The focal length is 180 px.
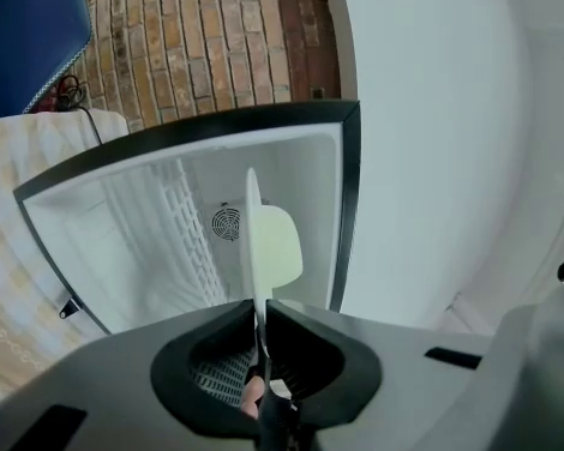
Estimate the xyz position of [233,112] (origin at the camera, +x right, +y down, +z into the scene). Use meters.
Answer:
(-0.038, -0.093, 0.128)

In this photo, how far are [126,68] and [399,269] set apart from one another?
4.072 ft

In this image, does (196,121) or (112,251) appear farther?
(112,251)

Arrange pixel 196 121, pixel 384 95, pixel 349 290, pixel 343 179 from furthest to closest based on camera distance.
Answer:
pixel 349 290, pixel 384 95, pixel 343 179, pixel 196 121

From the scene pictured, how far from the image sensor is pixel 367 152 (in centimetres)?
44.6

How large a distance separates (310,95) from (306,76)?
0.190 feet

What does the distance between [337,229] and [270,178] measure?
0.675 ft

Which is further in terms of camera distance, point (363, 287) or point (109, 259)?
point (363, 287)

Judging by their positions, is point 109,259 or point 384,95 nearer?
point 109,259

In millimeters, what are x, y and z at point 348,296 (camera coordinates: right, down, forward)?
(296, 315, 768)

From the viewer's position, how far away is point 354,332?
0.07 meters

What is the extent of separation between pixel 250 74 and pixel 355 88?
0.28 m

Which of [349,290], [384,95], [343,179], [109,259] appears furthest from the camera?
[349,290]

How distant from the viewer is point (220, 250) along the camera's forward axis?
1.382ft

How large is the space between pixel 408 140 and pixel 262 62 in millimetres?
470

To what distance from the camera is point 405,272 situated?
2.550 ft

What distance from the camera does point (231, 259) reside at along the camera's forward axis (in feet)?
1.45

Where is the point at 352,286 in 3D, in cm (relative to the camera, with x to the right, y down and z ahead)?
(29.4, 25.2, 72.9)

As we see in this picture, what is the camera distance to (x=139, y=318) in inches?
12.68

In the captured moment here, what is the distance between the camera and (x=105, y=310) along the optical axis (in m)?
0.24

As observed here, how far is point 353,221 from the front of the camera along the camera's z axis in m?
0.20

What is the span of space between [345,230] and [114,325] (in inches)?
17.65

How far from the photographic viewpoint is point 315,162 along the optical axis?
0.20 metres
